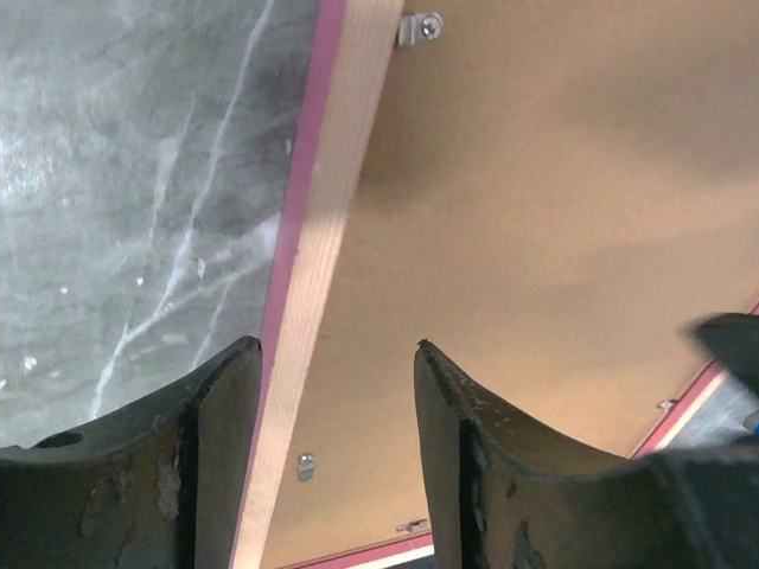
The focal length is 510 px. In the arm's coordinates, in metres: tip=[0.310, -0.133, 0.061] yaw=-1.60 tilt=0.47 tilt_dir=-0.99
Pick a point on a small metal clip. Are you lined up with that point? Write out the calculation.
Small metal clip: pixel (420, 29)
Going straight down, the gripper lands at: (301, 283)
Gap right in the picture ≈ 0.043 m
Gap up in the picture ≈ 0.075 m
Picture right, in the arm's axes = (cos(yaw), sin(yaw)) = (cos(-1.60), sin(-1.60)) = (-0.029, -1.000)
Picture up, in the arm's axes = (-sin(yaw), cos(yaw)) = (1.000, -0.029)
Move = gap right × picture right + gap up × picture up = 0.043 × (-0.029, -1.000) + 0.075 × (1.000, -0.029) = (0.074, -0.045) m
New position = tip + move = (0.310, -0.133) + (0.074, -0.045) = (0.384, -0.178) m
Length of the move = √(0.074² + (-0.045)²) = 0.087 m
Lined up (within 0.02 m)? 0.087 ≥ 0.02, so no
